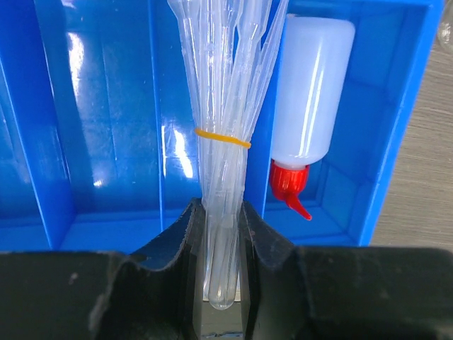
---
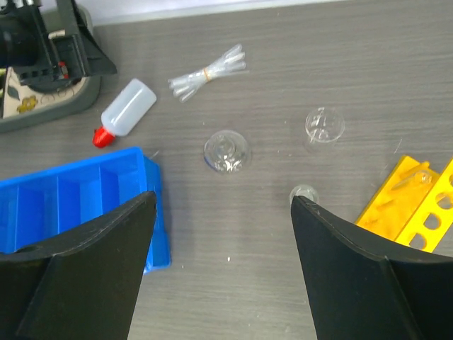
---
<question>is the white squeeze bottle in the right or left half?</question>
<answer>left</answer>
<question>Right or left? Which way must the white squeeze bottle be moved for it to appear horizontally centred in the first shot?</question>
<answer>left</answer>
